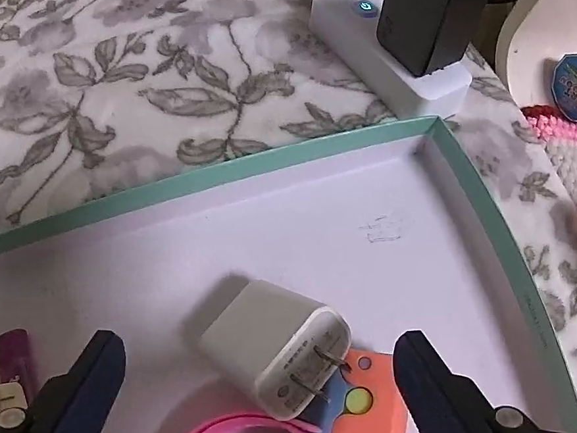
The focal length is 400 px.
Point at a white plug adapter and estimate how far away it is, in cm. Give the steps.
Location: (278, 356)
Opposite edges: (239, 388), (314, 301)
Span in pixels = √((314 − 239)² + (388 − 301)²) = 115 px
Physical span ≈ 3.9 cm
Depth = focal length × physical span ÷ span in pixels = 400 × 3.9 ÷ 115 = 13.6 cm
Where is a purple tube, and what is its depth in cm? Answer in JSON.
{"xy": [18, 356], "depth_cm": 16.2}
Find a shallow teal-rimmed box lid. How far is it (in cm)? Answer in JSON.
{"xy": [483, 201], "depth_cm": 17.2}
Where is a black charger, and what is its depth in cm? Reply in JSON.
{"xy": [433, 14], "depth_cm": 16.2}
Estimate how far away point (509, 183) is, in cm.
20.4
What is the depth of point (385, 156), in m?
0.206
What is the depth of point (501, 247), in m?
0.165
